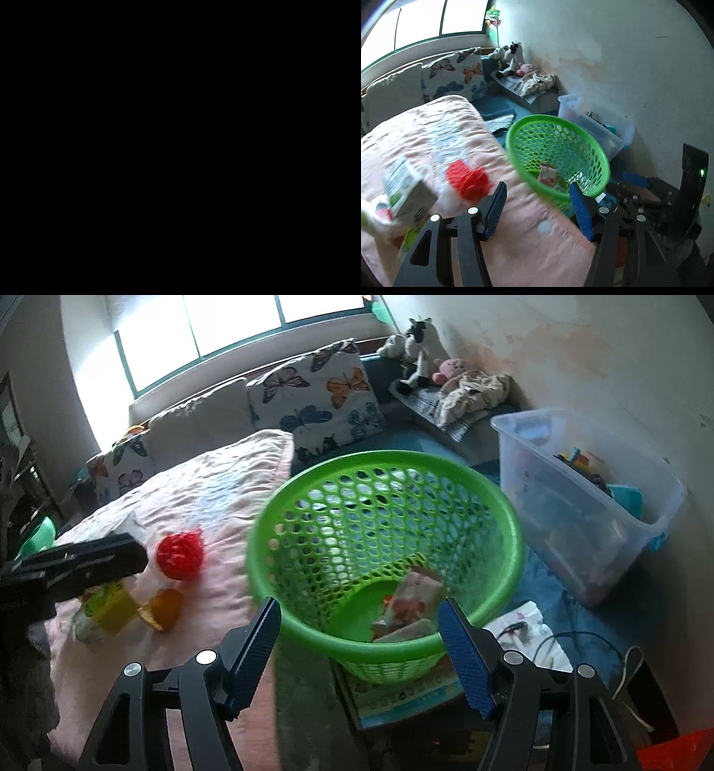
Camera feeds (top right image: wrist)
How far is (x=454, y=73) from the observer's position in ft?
2.625

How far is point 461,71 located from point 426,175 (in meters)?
1.019

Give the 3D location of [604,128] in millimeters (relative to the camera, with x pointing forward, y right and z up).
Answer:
(554, 300, 99)

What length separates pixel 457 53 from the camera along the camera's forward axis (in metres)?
0.757

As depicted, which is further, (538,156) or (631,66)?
(631,66)

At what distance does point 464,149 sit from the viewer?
265 millimetres

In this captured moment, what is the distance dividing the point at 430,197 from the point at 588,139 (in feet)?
1.335

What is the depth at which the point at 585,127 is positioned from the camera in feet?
2.112

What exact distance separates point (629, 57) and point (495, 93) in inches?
45.49

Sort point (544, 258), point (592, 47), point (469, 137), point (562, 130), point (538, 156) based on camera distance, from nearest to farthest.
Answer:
point (544, 258) → point (469, 137) → point (562, 130) → point (538, 156) → point (592, 47)

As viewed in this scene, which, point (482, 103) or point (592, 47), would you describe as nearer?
point (592, 47)

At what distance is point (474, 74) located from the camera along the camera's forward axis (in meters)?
0.942

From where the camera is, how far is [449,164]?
23.2 centimetres

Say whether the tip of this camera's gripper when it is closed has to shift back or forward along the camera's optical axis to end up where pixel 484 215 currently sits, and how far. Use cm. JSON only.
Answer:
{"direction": "back", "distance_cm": 6.1}

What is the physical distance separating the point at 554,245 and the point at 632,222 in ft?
0.488

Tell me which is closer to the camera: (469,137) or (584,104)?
(469,137)

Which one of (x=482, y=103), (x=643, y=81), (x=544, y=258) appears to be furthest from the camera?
(x=482, y=103)

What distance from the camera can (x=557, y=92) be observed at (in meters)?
1.011

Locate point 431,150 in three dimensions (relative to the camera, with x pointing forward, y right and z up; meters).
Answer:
(0.242, -0.239, 0.000)

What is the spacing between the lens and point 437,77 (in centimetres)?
71.9

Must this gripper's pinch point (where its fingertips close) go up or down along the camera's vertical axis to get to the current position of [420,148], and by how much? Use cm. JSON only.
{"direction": "up", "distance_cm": 3.9}

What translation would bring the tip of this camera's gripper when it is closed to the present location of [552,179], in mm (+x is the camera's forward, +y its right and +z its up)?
(342, 55, -67)

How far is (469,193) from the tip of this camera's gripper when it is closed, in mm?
98

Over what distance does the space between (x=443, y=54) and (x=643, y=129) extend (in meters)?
1.916

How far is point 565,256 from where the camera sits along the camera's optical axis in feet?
0.508

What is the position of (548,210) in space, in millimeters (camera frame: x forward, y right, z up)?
(209, 19, -99)

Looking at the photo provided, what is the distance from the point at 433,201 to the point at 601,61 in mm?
1003
